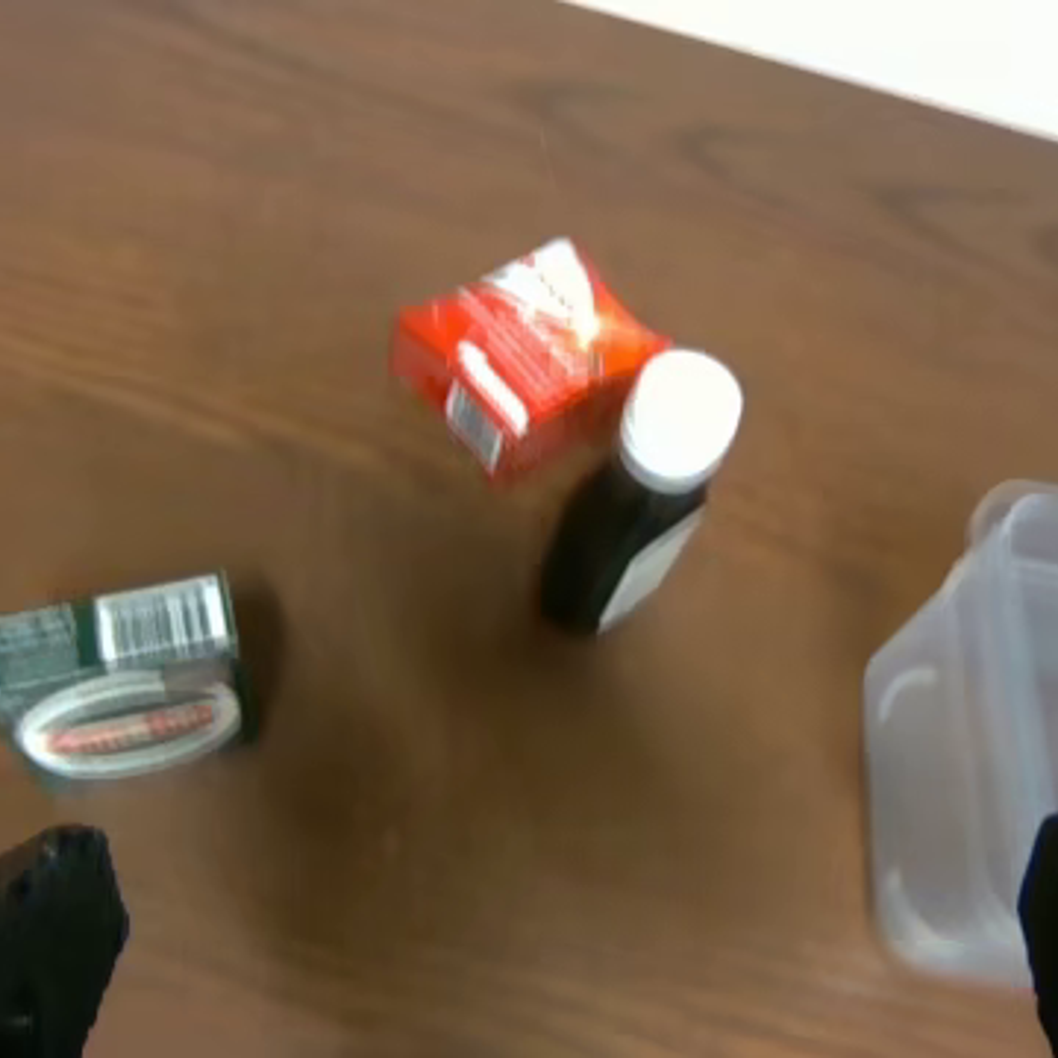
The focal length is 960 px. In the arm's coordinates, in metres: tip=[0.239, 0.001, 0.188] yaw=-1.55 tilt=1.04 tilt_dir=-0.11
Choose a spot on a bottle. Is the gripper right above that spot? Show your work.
Bottle: pixel (636, 504)
Where the gripper would land: (383, 1041)
Gap right in the picture ≈ 0.055 m
Gap up in the picture ≈ 0.135 m
Picture right, in the arm's axes = (cos(yaw), sin(yaw)) = (cos(-1.55), sin(-1.55)) = (0.021, -1.000)
Picture up, in the arm's axes = (-sin(yaw), cos(yaw)) = (1.000, 0.021)
Move = gap right × picture right + gap up × picture up = 0.055 × (0.021, -1.000) + 0.135 × (1.000, 0.021) = (0.136, -0.052) m
Target = tip + move = (0.239, 0.001) + (0.136, -0.052) = (0.375, -0.051) m
Length of the move = √(0.136² + (-0.052)²) = 0.146 m
Lined up (within 0.02 m)? 0.146 ≥ 0.02, so no
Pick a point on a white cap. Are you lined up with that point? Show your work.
White cap: pixel (689, 395)
Where the gripper would land: (383, 1041)
Gap right in the picture ≈ 0.059 m
Gap up in the picture ≈ 0.149 m
Picture right, in the arm's axes = (cos(yaw), sin(yaw)) = (cos(-1.55), sin(-1.55)) = (0.021, -1.000)
Picture up, in the arm's axes = (-sin(yaw), cos(yaw)) = (1.000, 0.021)
Move = gap right × picture right + gap up × picture up = 0.059 × (0.021, -1.000) + 0.149 × (1.000, 0.021) = (0.150, -0.056) m
Target = tip + move = (0.239, 0.001) + (0.150, -0.056) = (0.389, -0.055) m
Length of the move = √(0.150² + (-0.056)²) = 0.160 m
Lined up (within 0.02 m)? 0.160 ≥ 0.02, so no
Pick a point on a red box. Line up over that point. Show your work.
Red box: pixel (524, 351)
Where the gripper would land: (383, 1041)
Gap right in the picture ≈ 0.027 m
Gap up in the picture ≈ 0.226 m
Picture right, in the arm's axes = (cos(yaw), sin(yaw)) = (cos(-1.55), sin(-1.55)) = (0.021, -1.000)
Picture up, in the arm's axes = (-sin(yaw), cos(yaw)) = (1.000, 0.021)
Move = gap right × picture right + gap up × picture up = 0.027 × (0.021, -1.000) + 0.226 × (1.000, 0.021) = (0.227, -0.022) m
Target = tip + move = (0.239, 0.001) + (0.227, -0.022) = (0.466, -0.021) m
Length of the move = √(0.227² + (-0.022)²) = 0.228 m
Lined up before the move (within 0.02 m)? 0.228 ≥ 0.02, so no
